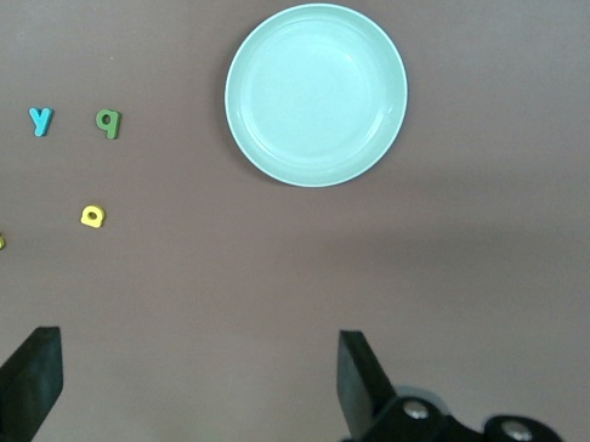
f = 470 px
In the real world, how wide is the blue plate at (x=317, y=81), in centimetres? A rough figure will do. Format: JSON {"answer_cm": 20}
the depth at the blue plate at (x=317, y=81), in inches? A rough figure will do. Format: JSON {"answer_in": 21}
